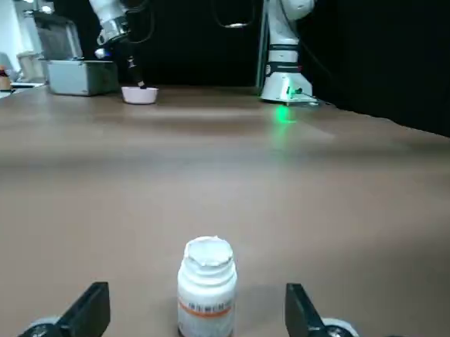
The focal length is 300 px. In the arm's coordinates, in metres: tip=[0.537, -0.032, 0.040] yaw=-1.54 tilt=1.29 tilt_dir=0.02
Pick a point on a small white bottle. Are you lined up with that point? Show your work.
Small white bottle: at (207, 302)
Going straight down, the gripper lands at: (199, 291)
Error right in the image ≈ 0.005 m
Error up in the image ≈ -0.002 m
Image right, in the arm's axes = (cos(yaw), sin(yaw)) = (cos(-1.54), sin(-1.54)) = (0.031, -1.000)
Image up, in the arm's axes = (-sin(yaw), cos(yaw)) = (1.000, 0.031)
Move = error right × image right + error up × image up = 0.005 × (0.031, -1.000) + (-0.002) × (1.000, 0.031) = (-0.002, -0.005) m
Goal = tip + move = (0.537, -0.032) + (-0.002, -0.005) = (0.535, -0.037) m
Length of the move = √((-0.002)² + (-0.005)²) = 0.005 m
Lined up (within 0.02 m)? 0.005 < 0.02, so yes
